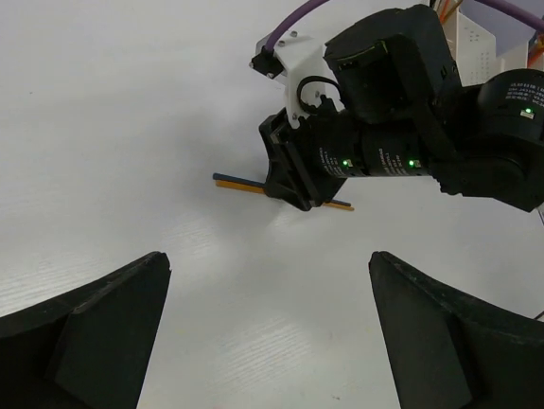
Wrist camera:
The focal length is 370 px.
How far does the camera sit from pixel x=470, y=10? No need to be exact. Depth: 76 centimeters.
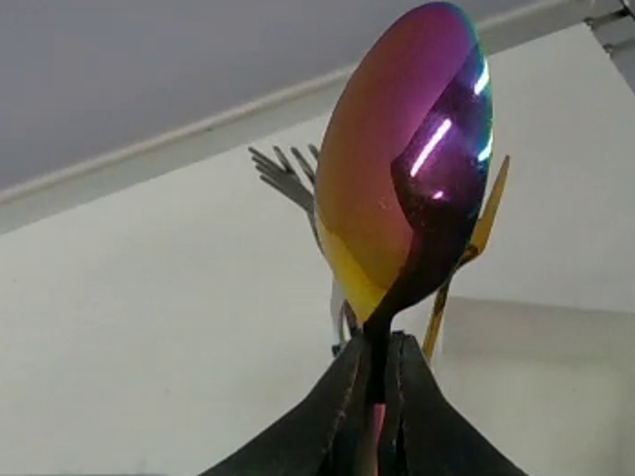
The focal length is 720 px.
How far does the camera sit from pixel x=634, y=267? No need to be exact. Depth: 46 centimeters.
